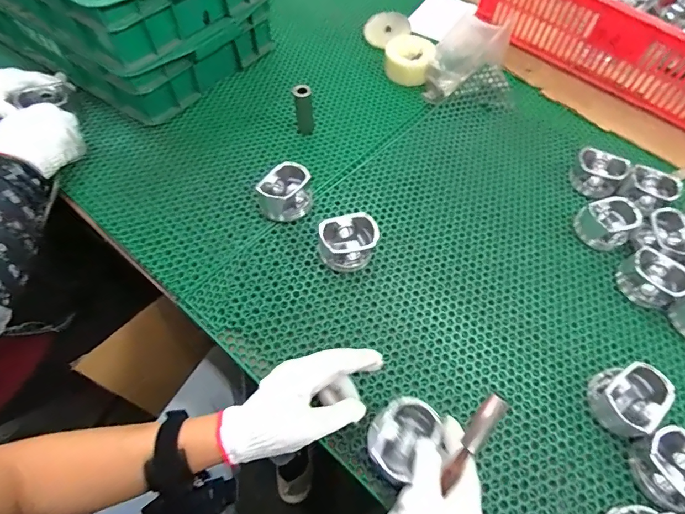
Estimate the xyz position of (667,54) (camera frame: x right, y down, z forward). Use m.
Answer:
(0.567, -0.352, 0.644)

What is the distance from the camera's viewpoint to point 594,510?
15.59 inches

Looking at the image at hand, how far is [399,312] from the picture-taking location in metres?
0.52

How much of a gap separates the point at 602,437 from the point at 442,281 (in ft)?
0.85

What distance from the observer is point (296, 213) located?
1.906 feet

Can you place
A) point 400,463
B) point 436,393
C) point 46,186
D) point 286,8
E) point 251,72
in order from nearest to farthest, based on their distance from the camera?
point 400,463
point 436,393
point 46,186
point 251,72
point 286,8

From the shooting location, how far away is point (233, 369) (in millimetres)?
726

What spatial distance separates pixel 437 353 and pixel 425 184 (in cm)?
27.8

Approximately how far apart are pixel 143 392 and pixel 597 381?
0.66 m

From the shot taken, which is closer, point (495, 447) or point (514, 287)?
point (495, 447)

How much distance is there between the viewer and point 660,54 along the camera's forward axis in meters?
0.65

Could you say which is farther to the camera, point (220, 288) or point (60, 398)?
point (60, 398)

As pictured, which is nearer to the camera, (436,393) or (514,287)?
(436,393)

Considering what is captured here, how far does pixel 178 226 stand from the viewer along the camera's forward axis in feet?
1.93

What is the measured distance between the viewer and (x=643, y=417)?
0.41 meters

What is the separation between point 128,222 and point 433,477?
1.697 ft

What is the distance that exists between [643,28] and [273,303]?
30.49 inches

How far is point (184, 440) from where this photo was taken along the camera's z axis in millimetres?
381

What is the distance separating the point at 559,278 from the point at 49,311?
0.80 meters

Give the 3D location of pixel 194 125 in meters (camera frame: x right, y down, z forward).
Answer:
(-0.247, -0.223, 0.701)

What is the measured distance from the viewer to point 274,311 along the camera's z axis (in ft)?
1.70

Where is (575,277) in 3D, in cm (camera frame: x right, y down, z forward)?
(33.2, 2.9, 53.8)

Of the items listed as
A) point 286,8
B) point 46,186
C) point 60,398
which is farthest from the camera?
point 286,8
